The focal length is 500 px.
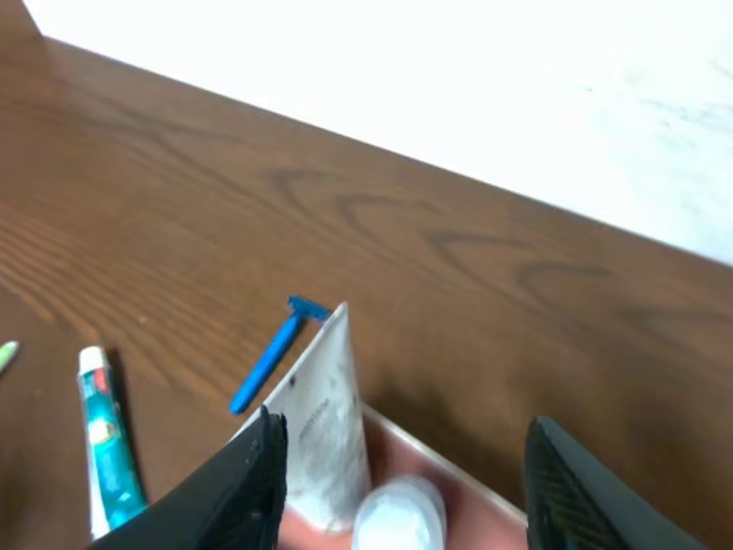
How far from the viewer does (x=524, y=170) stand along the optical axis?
507 mm

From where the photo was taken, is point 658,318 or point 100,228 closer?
point 658,318

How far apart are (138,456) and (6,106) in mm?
545

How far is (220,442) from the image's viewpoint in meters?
0.388

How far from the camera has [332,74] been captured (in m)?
0.552

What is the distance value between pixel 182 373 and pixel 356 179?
272 mm

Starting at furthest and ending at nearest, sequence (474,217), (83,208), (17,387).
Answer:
(83,208) > (474,217) > (17,387)

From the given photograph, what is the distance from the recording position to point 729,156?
387 mm

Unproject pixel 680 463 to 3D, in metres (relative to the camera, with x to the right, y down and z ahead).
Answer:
(0.237, 0.143, 0.355)

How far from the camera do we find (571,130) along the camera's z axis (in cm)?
44.7

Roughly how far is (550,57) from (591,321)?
9.21 inches

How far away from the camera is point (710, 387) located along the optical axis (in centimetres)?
38.8

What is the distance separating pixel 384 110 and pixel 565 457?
521 millimetres

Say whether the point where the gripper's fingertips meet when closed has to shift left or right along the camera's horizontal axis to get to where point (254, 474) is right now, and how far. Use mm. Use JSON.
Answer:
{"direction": "left", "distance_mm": 24}

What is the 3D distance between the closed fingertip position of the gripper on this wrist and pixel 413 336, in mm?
341

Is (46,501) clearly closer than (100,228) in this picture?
Yes

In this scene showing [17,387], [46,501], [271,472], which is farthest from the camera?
[17,387]

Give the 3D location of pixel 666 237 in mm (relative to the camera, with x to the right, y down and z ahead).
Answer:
(303, -38, 474)

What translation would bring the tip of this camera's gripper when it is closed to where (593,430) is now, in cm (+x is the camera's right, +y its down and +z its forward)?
(17.1, 8.7, 27.9)

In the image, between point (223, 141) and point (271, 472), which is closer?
point (271, 472)

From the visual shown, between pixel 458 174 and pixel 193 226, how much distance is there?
11.51 inches

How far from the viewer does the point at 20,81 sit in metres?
0.710

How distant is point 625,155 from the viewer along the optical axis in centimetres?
43.6

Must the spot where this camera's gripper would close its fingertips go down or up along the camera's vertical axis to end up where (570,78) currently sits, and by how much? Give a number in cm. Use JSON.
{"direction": "up", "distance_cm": 20.5}

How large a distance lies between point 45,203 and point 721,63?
0.652 meters

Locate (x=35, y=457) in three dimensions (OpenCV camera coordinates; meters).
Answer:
(-0.247, 0.137, 0.390)

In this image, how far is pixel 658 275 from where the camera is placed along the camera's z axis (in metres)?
0.458
